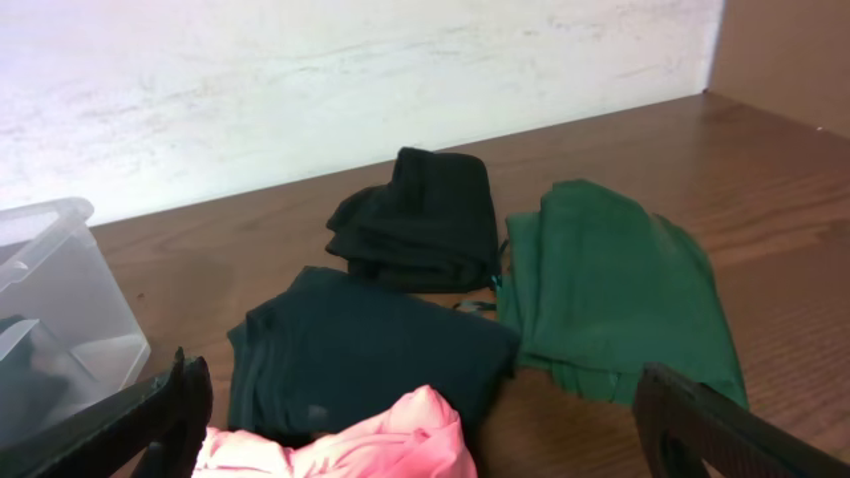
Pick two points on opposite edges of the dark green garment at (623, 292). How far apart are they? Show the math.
Real size ≈ 13.9 cm
Endpoints: (621, 402), (625, 197)
Size in pixels = √((625 - 621)² + (402 - 197)²) = 205 px
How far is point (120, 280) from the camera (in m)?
0.469
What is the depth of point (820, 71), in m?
0.488
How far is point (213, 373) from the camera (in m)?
0.334
